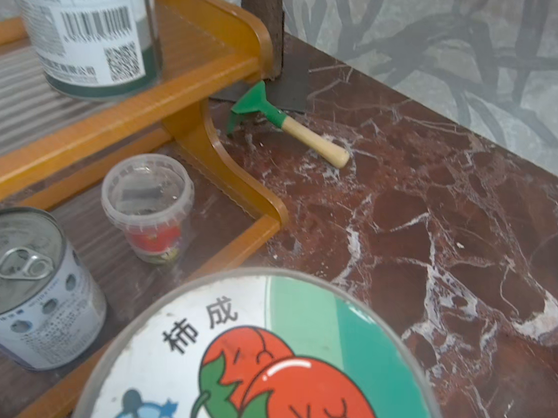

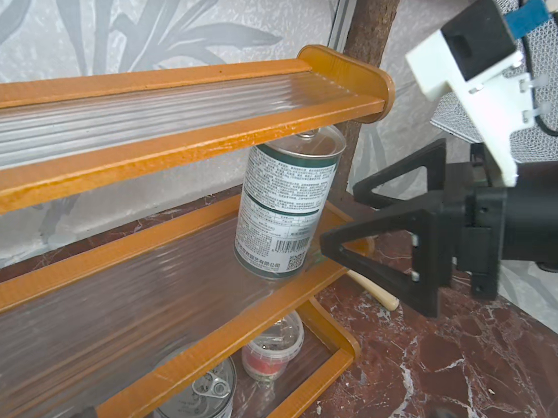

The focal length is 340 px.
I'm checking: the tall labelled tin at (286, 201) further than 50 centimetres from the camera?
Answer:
No
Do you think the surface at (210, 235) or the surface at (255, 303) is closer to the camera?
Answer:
The surface at (255, 303)
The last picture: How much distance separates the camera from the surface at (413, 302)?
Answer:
~20.4 centimetres
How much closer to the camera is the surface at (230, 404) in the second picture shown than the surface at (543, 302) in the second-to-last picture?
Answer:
5.8 centimetres
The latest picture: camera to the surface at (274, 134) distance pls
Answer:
~21.9 centimetres
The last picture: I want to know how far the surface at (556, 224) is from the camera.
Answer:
~19.4 centimetres
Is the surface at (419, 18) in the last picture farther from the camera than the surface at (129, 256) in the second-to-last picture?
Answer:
Yes
